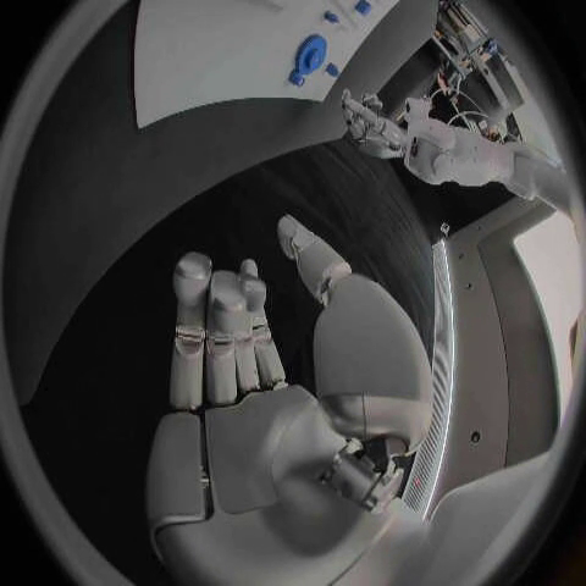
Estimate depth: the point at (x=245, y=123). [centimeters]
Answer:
I'd say 22 centimeters.
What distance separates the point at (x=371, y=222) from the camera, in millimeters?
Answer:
It's roughly 1288 millimeters from the lens.
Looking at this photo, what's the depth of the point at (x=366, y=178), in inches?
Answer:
I'd estimate 59 inches.
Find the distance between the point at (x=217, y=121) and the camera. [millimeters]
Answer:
Somewhere near 174 millimeters.
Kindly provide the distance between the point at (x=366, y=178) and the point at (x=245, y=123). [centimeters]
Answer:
I get 174 centimeters.
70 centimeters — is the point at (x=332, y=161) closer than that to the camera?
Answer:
no
